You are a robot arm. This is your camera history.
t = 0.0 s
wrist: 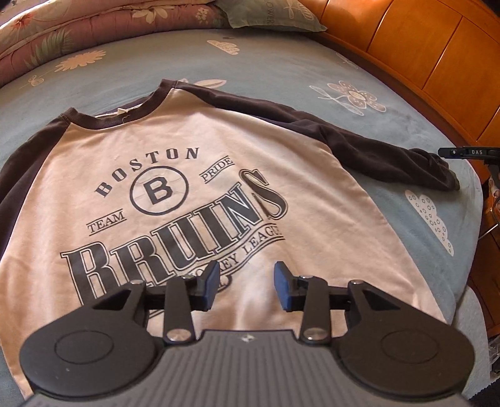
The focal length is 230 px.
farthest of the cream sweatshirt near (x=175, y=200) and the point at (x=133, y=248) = cream sweatshirt near (x=175, y=200)
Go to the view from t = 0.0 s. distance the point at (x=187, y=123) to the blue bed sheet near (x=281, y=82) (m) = 0.254
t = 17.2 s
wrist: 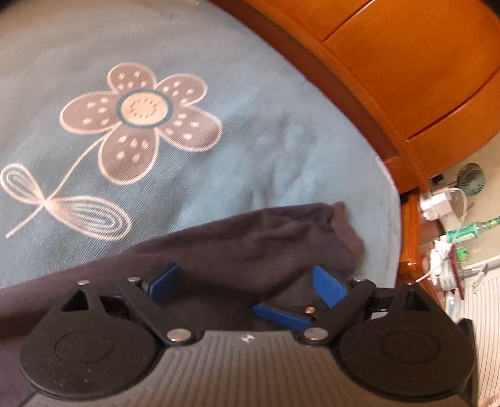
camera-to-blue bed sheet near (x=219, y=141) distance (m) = 0.224
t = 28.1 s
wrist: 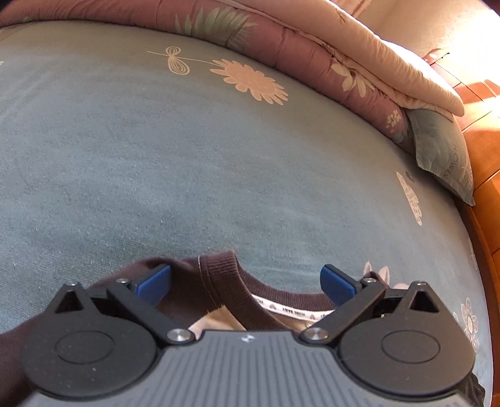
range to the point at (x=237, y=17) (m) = 0.370
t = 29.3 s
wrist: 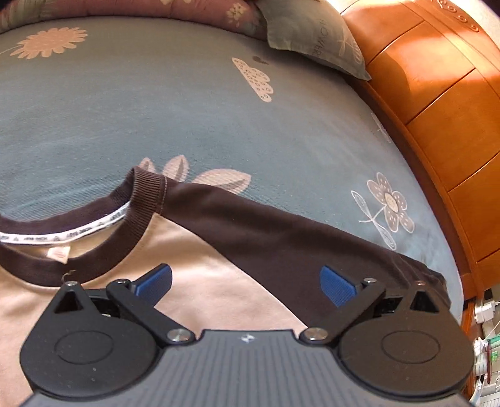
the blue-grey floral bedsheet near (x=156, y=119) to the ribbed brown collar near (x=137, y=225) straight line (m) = 0.133
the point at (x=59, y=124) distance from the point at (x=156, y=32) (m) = 0.312
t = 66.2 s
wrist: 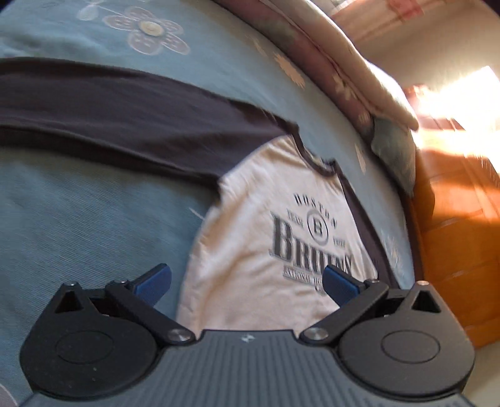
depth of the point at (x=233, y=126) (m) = 0.317
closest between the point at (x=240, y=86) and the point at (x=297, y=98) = point at (x=240, y=86)
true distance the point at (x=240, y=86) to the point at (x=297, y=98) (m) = 0.236
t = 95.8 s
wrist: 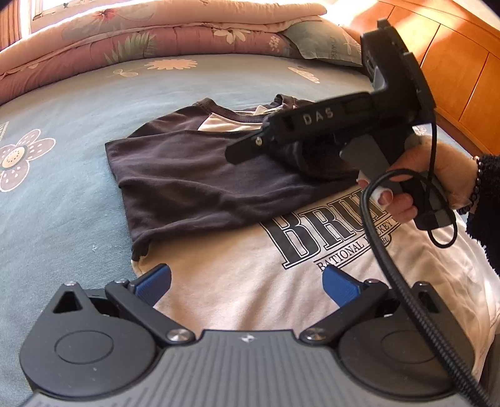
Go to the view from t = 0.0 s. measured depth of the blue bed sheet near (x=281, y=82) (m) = 0.426
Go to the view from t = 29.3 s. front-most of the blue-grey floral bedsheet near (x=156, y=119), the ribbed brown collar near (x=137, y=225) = ribbed brown collar
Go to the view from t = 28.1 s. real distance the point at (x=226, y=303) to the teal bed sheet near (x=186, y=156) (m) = 0.135
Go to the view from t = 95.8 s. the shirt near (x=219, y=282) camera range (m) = 0.167
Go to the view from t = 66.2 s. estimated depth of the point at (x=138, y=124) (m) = 0.216
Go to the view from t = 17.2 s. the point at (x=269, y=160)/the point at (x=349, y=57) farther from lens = point at (x=349, y=57)
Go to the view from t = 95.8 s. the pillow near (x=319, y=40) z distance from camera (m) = 0.689
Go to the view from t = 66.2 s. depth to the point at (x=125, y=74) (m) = 0.225
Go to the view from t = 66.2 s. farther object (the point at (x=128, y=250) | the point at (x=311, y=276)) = point at (x=311, y=276)
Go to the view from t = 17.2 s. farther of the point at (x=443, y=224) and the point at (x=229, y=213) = point at (x=443, y=224)
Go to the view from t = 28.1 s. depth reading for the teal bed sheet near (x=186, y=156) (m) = 0.208
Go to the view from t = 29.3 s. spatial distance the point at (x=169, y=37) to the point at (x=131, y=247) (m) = 0.408
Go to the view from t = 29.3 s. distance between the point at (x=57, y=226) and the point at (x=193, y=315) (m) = 0.127
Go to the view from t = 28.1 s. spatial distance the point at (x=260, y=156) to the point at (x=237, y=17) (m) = 0.376
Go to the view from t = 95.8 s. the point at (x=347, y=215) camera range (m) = 0.240
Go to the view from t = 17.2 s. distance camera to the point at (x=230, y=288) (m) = 0.172
